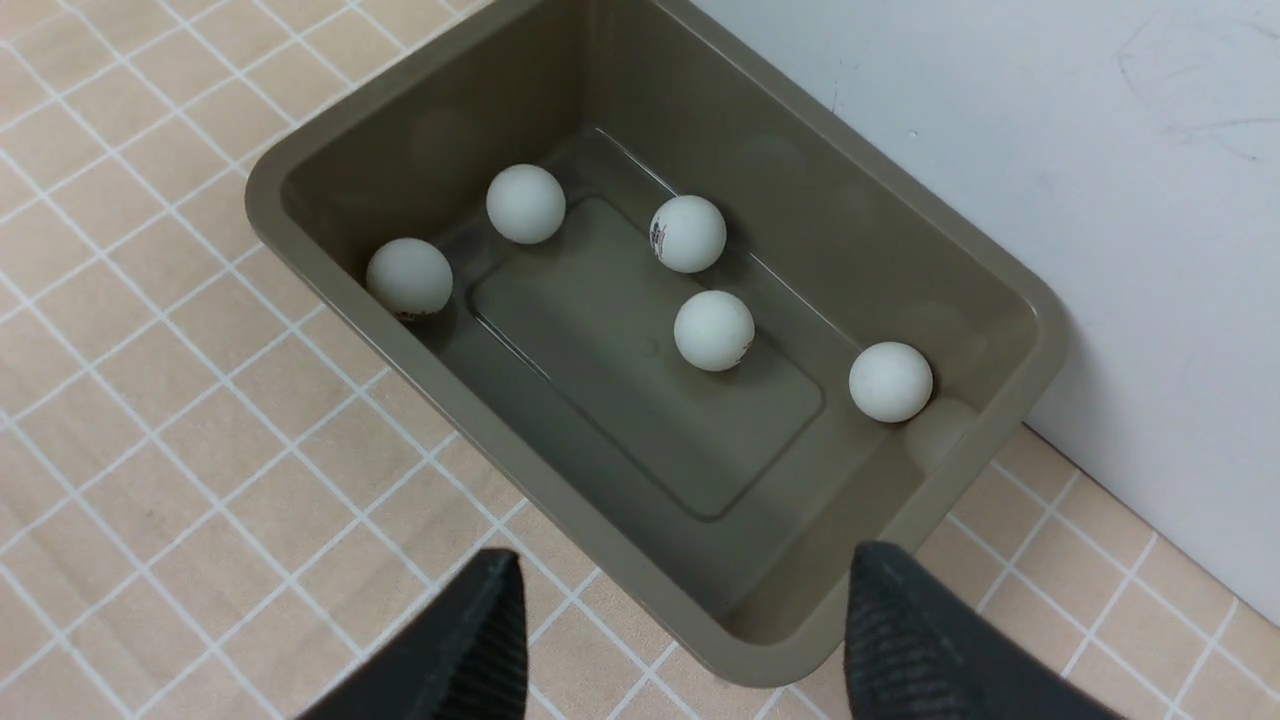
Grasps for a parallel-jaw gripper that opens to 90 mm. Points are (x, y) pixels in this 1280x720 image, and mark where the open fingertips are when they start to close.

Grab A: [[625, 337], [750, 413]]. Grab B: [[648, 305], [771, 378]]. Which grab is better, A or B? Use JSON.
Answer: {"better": "B", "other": "slips"}

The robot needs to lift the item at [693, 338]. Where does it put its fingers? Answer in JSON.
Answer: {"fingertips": [[653, 323], [763, 364]]}

